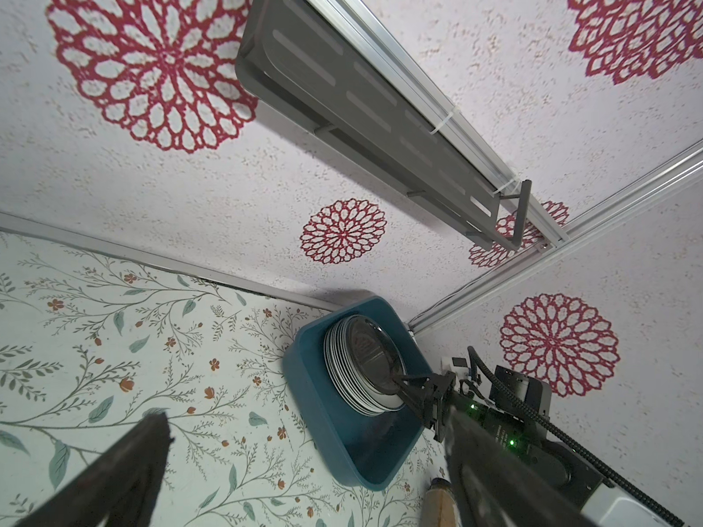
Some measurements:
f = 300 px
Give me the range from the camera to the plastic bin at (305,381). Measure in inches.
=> Its depth is about 17.6 in.
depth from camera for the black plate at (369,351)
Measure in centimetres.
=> Around 61.4 cm.
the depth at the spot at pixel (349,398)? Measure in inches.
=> The camera is 21.1 in from the spot at pixel (349,398).
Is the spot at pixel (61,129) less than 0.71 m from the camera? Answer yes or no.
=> yes
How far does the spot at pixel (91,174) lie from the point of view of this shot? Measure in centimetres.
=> The camera is 33.9 cm from the spot at pixel (91,174).
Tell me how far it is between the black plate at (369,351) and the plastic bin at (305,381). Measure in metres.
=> Looks like 0.198 m.
